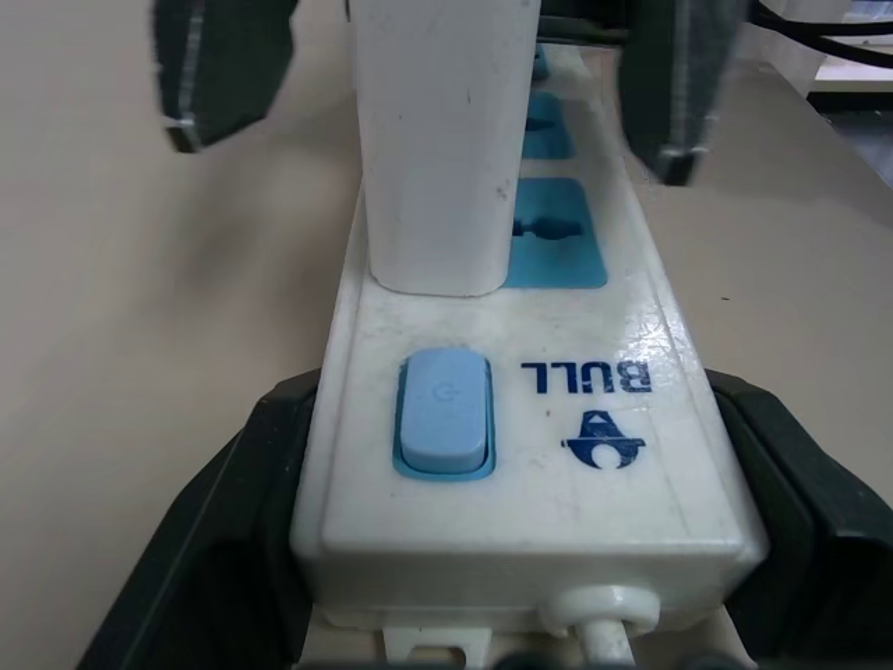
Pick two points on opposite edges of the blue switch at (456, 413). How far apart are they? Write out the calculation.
True span ≈ 1.2 cm
Opposite edges: (398, 413), (490, 413)
Span in pixels = 490 − 398 = 92 px
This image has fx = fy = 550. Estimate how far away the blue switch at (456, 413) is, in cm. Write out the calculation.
Depth = focal length × true span / span in pixels = 550 × 1.2 / 92 = 7.2 cm
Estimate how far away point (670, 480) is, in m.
0.068
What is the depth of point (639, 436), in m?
0.072
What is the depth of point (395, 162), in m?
0.075
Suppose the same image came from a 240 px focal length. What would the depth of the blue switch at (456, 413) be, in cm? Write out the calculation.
Depth = focal length × true span / span in pixels = 240 × 1.2 / 92 = 3.1 cm
